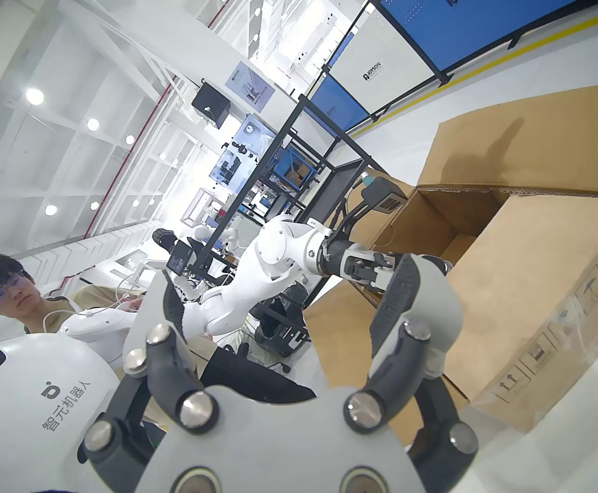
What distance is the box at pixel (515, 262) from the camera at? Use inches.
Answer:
~8.9 in
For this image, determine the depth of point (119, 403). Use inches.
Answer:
~2.6 in
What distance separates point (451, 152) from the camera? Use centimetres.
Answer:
~36.5 cm
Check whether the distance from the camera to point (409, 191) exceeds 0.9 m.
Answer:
no
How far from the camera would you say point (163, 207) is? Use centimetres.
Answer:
~525.3 cm
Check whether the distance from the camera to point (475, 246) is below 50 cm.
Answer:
yes
